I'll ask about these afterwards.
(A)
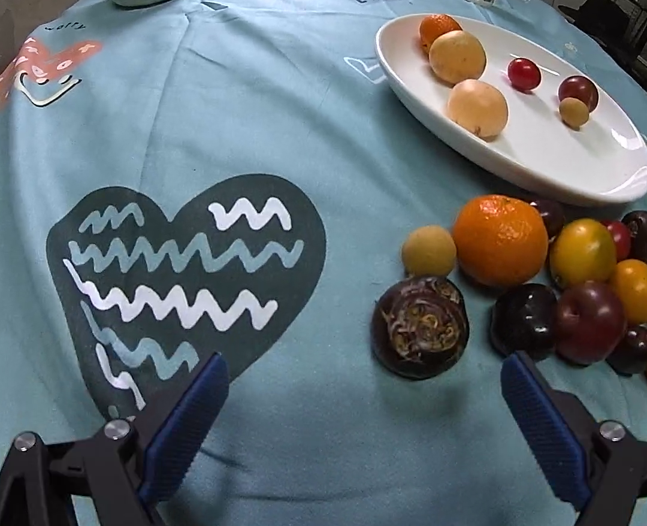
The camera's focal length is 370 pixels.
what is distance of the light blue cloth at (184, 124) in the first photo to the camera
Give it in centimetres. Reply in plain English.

The depth of the light blue cloth at (184, 124) in the first photo is 21.4 cm.

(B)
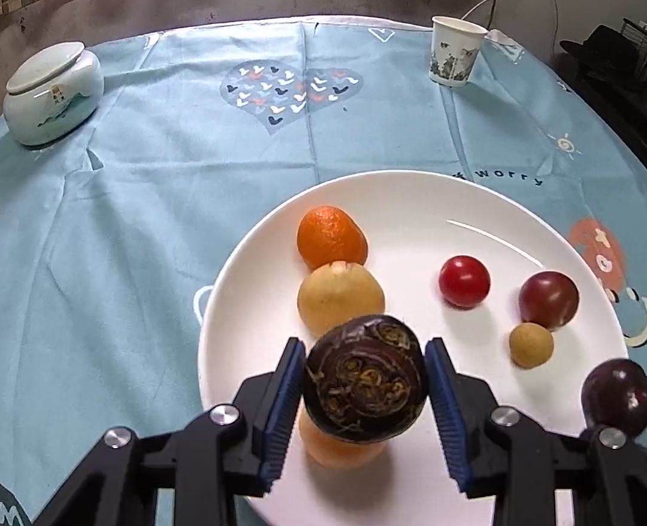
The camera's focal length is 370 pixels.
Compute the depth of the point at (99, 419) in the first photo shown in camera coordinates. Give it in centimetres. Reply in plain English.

Measured from the camera, the point at (99, 419) in the first photo shown is 12.0 cm away.

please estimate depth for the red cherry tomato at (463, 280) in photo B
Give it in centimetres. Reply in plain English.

Relative to the camera, the red cherry tomato at (463, 280) in photo B sits at a depth of 20.8 cm.

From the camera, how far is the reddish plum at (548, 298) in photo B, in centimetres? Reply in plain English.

The camera is separated from the reddish plum at (548, 298) in photo B by 19.2 cm.

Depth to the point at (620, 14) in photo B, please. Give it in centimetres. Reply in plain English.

The camera is separated from the point at (620, 14) in photo B by 78.0 cm.

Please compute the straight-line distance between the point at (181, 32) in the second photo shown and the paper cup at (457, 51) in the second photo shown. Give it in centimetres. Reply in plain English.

The 3D distance between the point at (181, 32) in the second photo shown and the paper cup at (457, 51) in the second photo shown comes to 42.4 cm.

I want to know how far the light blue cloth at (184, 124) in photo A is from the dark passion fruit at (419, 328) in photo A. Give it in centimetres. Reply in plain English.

The distance from the light blue cloth at (184, 124) in photo A to the dark passion fruit at (419, 328) in photo A is 18.8 cm.

